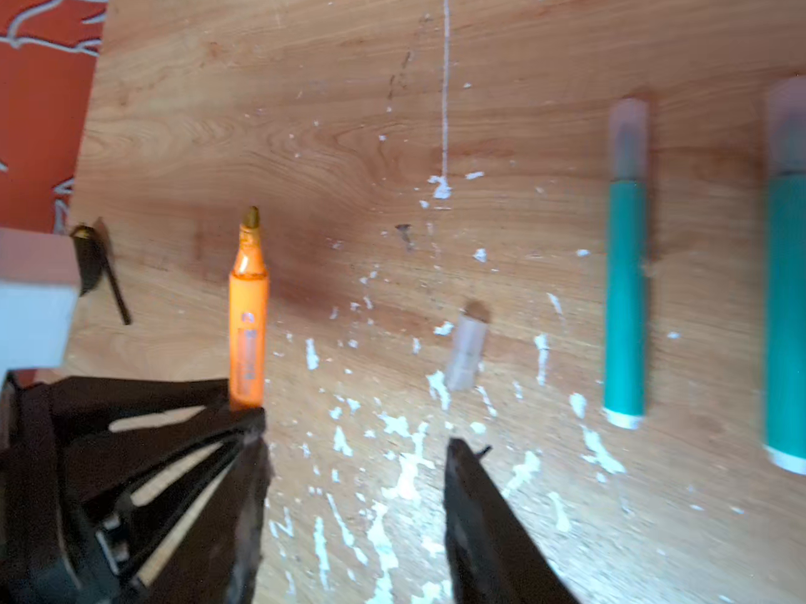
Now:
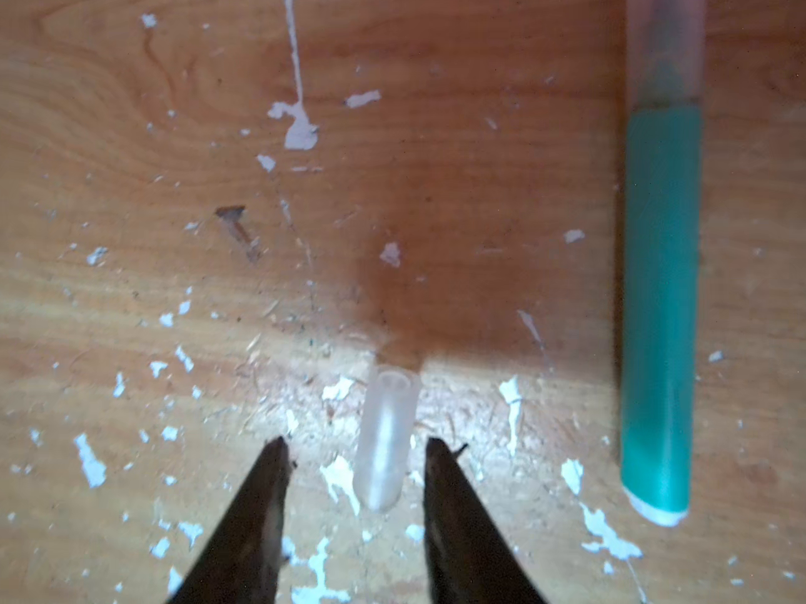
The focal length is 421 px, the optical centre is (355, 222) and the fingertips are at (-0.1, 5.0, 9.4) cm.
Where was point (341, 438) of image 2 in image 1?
[442, 360]
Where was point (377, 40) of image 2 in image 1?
[484, 148]
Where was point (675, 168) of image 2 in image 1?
[625, 212]
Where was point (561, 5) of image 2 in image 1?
[580, 133]
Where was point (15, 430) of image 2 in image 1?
[281, 332]
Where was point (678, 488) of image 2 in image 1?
[629, 401]
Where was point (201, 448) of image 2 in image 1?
[367, 355]
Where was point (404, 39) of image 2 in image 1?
[498, 147]
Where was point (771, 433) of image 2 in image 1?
[716, 395]
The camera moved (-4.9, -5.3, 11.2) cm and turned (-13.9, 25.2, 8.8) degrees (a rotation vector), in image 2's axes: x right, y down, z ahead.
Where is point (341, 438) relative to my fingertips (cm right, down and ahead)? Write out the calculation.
Match in image 1: (442, 360)
Lens distortion: small
Without the rotation = (442, 360) rotated by (13.9, -25.2, -8.8) degrees = (266, 252)
Disparity in y = 252 - 438 = -186 px
Pixels from centre = 252 - 222 = 30 px
Depth = (focal length × move down - pixels from centre × move ahead) / disparity = (421 × (-5.3) - 30 × 11.2) / (-186) = (-2231.3 - 336) / (-186) = -2567.3 / (-186) = 13.8 cm
Right of the camera ≈ -0.5 cm
Down from the camera ≈ 6.7 cm
From the fingertips = (right, down, depth) - fingertips = (-0.5, 6.7, 13.8) - (-0.1, 5.0, 9.4) = (-0.4, 1.7, 4.4) cm
Would closing now pinch that exact spot? no
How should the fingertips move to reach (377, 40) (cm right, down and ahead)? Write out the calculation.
Match in image 1: (484, 148)
Lens distortion: small
Without the rotation = (484, 148) rotated by (13.9, -25.2, -8.8) degrees = (275, 33)
Disparity in x = 275 - 377 = -102 px
Pixels from centre = 275 - 355 = -80 px
Depth = (focal length × move right - pixels from centre × move ahead) / disparity = (421 × (-4.9) - (-80) × 11.2) / (-102) = (-2062.9 - (-896)) / (-102) = -1166.9 / (-102) = 11.4 cm
Right of the camera ≈ 0.6 cm
Down from the camera ≈ -4.6 cm
From the fingertips = (right, down, depth) - fingertips = (0.6, -4.6, 11.4) - (-0.1, 5.0, 9.4) = (0.7, -9.6, 2.0) cm
Would closing now pinch that exact spot? no
